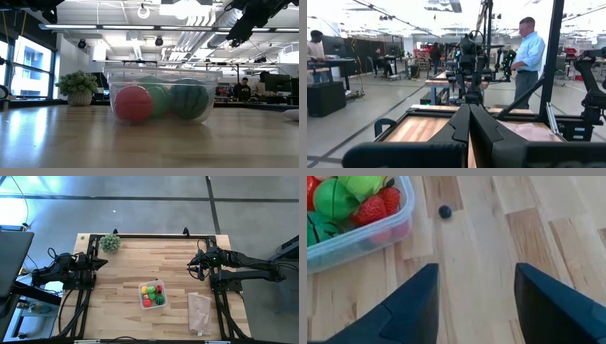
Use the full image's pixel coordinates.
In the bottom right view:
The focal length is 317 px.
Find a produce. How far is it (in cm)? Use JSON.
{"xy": [337, 193], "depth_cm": 35.4}
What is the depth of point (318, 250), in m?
0.30
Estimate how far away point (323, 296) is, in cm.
34.5
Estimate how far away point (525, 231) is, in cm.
35.9
